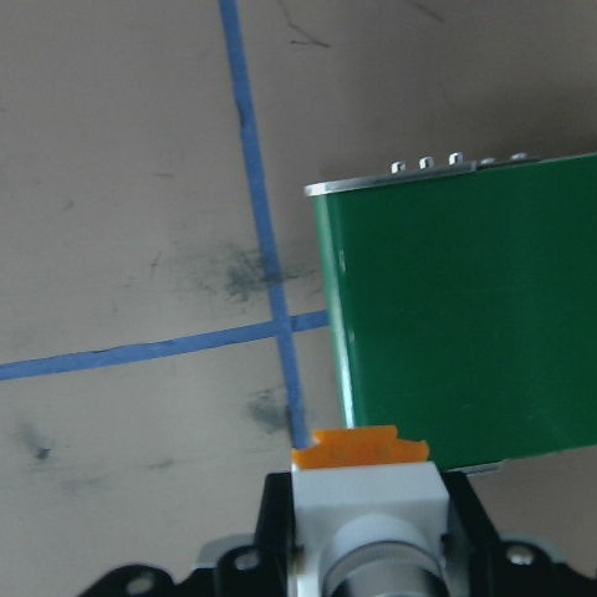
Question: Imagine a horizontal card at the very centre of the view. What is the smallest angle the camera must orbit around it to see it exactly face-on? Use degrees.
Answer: 9

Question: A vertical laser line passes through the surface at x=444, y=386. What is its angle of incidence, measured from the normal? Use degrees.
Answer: 1

